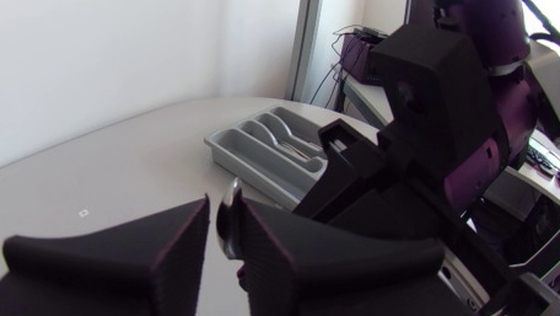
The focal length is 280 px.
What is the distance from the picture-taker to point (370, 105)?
1.112 meters

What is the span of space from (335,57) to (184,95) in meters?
1.138

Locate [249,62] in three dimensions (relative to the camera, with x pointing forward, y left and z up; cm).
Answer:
(105.7, 11.2, 38.0)

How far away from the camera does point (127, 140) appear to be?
0.614 meters

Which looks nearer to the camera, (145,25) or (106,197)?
(106,197)

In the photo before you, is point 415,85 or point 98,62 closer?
point 415,85

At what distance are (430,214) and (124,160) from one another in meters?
0.610

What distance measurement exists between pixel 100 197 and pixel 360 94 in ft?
3.547

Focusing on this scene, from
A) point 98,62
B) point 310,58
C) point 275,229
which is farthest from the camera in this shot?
point 310,58

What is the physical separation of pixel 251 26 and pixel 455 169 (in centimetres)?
100.5

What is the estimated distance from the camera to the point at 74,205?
0.418 m

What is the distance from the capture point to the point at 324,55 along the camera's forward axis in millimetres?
1581

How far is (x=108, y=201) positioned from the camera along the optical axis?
45.4 centimetres

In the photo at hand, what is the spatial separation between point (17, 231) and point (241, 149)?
518mm

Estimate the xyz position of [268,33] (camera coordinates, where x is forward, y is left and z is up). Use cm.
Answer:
(107.0, 3.4, 50.8)

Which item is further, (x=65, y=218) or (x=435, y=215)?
(x=65, y=218)

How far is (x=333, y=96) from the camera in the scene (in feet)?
5.102

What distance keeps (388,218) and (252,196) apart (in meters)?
0.456

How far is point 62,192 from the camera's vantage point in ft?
1.413

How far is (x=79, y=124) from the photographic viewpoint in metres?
0.585

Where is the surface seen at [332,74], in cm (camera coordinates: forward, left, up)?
(159.2, -32.3, 48.5)

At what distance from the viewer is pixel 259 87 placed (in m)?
1.195

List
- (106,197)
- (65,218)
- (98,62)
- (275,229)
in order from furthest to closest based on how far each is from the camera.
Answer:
(98,62), (106,197), (65,218), (275,229)
